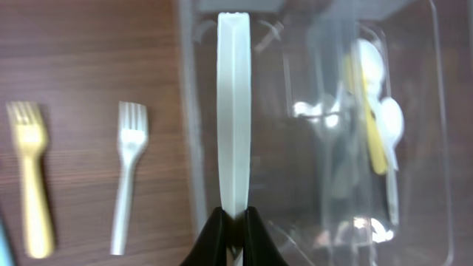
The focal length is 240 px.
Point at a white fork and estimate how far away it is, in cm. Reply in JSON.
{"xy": [134, 117], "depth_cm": 26.4}
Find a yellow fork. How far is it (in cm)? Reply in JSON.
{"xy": [28, 128], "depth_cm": 24.3}
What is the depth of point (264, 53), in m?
0.291
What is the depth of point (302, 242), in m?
0.302
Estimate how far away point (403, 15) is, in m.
0.327
